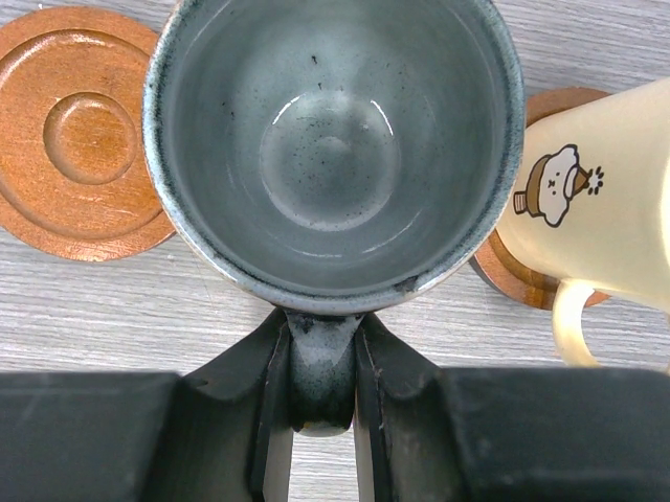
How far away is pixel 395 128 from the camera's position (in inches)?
4.81

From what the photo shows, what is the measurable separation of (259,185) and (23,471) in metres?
0.101

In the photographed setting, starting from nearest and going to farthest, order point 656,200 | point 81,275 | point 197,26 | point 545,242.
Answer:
point 197,26, point 656,200, point 545,242, point 81,275

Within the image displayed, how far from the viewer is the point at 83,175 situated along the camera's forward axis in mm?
185

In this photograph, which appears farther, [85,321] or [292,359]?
[85,321]

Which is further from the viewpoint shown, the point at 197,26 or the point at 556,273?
the point at 556,273

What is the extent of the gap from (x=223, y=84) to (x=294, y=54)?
0.073ft

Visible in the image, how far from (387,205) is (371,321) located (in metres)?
0.036

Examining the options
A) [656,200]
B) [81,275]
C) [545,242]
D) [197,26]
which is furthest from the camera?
[81,275]

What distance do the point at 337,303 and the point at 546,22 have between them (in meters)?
0.200

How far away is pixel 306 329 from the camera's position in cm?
10.2

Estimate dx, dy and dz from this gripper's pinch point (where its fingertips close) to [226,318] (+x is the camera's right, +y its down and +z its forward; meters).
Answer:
(-0.049, 0.013, 0.056)

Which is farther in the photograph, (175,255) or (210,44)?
(175,255)

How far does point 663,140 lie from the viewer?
0.361ft

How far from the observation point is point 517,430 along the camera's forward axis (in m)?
0.031

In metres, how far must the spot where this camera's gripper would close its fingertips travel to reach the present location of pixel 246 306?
0.069

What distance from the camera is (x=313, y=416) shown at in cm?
10.4

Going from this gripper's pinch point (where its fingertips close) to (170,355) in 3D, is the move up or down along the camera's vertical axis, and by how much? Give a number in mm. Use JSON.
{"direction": "down", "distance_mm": 32}

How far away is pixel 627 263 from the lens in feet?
0.416

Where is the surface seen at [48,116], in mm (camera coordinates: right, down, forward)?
(-124, -61, 180)

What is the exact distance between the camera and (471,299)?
21.5 centimetres

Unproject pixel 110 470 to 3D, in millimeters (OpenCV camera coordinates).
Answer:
(-16, 16, 30)

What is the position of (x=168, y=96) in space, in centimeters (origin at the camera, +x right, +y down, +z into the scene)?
(-3.4, -3.3, 8.5)

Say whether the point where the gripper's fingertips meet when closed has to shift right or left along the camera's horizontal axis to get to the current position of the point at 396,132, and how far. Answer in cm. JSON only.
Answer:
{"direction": "right", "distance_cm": 2.2}

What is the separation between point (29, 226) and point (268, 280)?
153mm

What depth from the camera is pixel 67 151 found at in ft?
0.604

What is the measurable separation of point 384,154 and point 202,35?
0.060m
